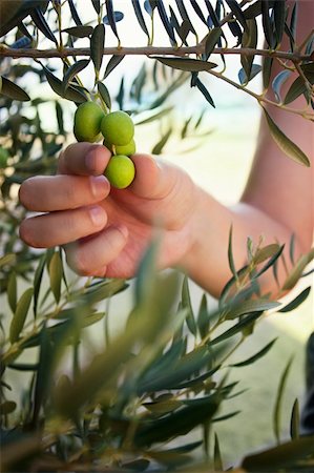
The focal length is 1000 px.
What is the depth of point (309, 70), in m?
0.503
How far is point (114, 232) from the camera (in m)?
0.735
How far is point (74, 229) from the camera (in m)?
0.687
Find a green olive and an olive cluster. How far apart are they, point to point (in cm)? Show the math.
Green olive: pixel (88, 122), depth: about 51.9 cm
Olive cluster: pixel (111, 140), depth: about 52.7 cm
Gap in the image plane: about 1.4 cm
Depth gap = 52.7 - 51.9 = 0.8 cm
Distance = sqrt(gap in the image plane^2 + depth gap^2) = sqrt(1.4^2 + 0.8^2) = 1.6 cm
